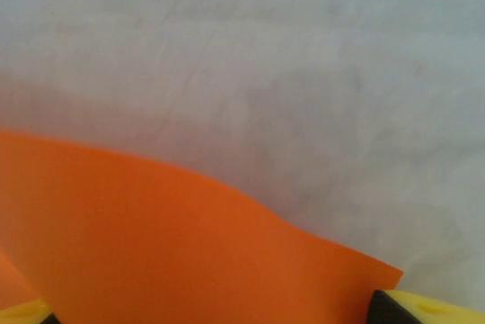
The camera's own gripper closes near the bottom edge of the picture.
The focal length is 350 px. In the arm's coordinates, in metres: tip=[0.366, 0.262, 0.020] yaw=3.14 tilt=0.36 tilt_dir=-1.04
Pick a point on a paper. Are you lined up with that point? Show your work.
Paper: pixel (190, 265)
Where the gripper would land: (227, 310)
Error right in the picture ≈ -0.008 m
Error up in the picture ≈ 0.014 m
Picture right, in the arm's axes = (cos(yaw), sin(yaw)) = (cos(3.14), sin(3.14)) = (-1.000, 0.002)
Picture up, in the arm's axes = (-sin(yaw), cos(yaw)) = (-0.002, -1.000)
Move = error right × picture right + error up × picture up = -0.008 × (-1.000, 0.002) + 0.014 × (-0.002, -1.000) = (0.008, -0.014) m
Goal = tip + move = (0.366, 0.262) + (0.008, -0.014) = (0.374, 0.248) m
Length of the move = √(0.008² + (-0.014)²) = 0.016 m
Lined up (within 0.02 m)? 0.016 < 0.02, so yes
